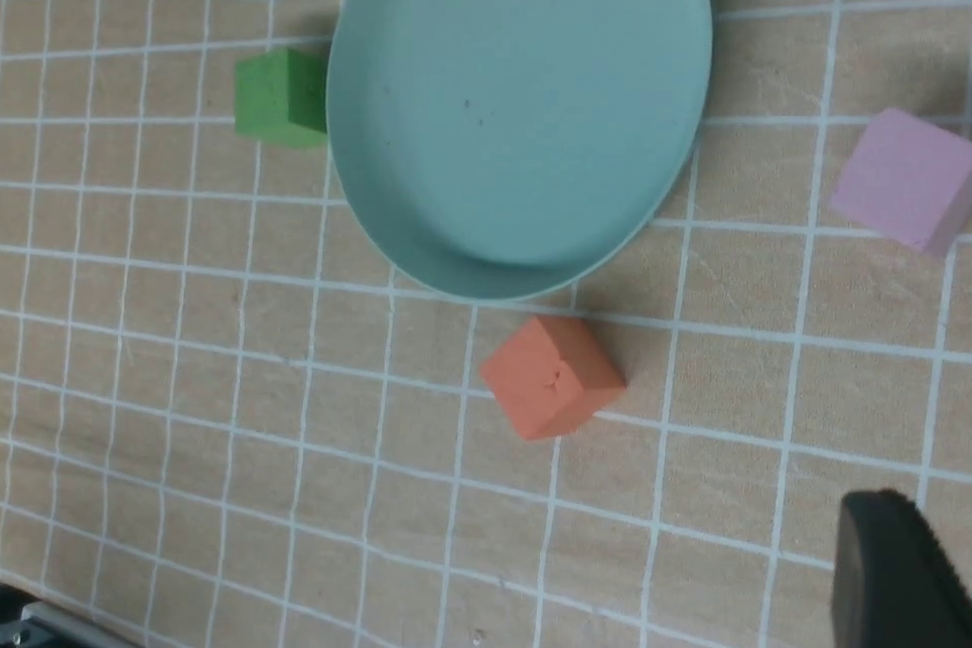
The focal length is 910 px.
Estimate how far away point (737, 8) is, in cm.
35.1
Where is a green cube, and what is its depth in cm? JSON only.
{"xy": [280, 88], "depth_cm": 42.3}
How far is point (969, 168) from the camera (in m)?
0.279
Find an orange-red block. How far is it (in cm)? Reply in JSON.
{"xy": [548, 372], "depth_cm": 35.1}
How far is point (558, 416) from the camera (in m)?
0.354
